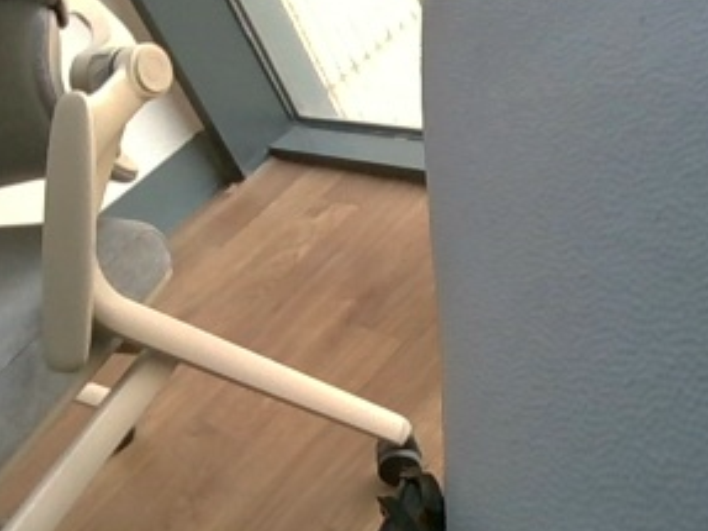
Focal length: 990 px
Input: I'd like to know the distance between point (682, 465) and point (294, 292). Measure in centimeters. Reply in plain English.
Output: The distance separating point (682, 465) and point (294, 292) is roughly 135.5 cm.
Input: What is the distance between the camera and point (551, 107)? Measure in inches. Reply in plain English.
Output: The camera is separated from point (551, 107) by 3.0 in.
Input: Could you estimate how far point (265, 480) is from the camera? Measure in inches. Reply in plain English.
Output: Point (265, 480) is at a depth of 45.5 in.
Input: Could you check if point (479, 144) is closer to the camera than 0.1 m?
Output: Yes.
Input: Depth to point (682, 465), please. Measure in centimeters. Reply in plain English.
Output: Point (682, 465) appears at a camera distance of 6.4 cm.
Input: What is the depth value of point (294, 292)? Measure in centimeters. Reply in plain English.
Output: Looking through the camera, point (294, 292) is about 141.5 cm away.
